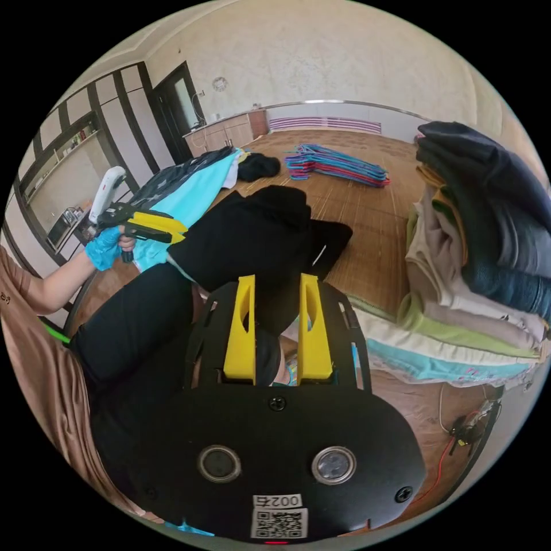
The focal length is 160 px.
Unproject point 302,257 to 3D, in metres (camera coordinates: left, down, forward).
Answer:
(-0.044, -0.037, 0.282)

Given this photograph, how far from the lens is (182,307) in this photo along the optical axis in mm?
398

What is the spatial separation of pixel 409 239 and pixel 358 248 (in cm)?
12.8

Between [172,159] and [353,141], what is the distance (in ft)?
10.775

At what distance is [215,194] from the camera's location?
514 mm

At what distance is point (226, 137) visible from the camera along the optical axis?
1.536 meters

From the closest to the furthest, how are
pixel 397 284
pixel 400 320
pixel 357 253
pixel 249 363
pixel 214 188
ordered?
pixel 249 363 → pixel 400 320 → pixel 397 284 → pixel 357 253 → pixel 214 188

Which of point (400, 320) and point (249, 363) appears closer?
point (249, 363)

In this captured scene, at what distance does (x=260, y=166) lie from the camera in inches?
21.63

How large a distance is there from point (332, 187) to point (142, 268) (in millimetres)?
666

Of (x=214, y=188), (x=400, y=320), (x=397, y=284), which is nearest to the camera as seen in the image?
(x=400, y=320)

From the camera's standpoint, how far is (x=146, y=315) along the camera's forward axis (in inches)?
11.88

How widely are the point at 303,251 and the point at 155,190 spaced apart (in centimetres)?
88.6

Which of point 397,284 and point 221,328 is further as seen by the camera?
point 397,284

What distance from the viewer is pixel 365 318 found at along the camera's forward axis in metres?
0.232

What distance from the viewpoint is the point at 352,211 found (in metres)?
0.384

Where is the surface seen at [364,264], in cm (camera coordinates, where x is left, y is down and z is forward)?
(-16.8, -2.7, 28.5)

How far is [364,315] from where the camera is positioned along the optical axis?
0.769ft

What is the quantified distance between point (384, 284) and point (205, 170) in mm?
701

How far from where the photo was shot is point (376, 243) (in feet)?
1.023

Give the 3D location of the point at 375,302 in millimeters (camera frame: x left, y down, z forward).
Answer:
(-164, 40, 242)

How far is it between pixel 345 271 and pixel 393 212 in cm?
28.2

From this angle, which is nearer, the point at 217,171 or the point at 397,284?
the point at 397,284
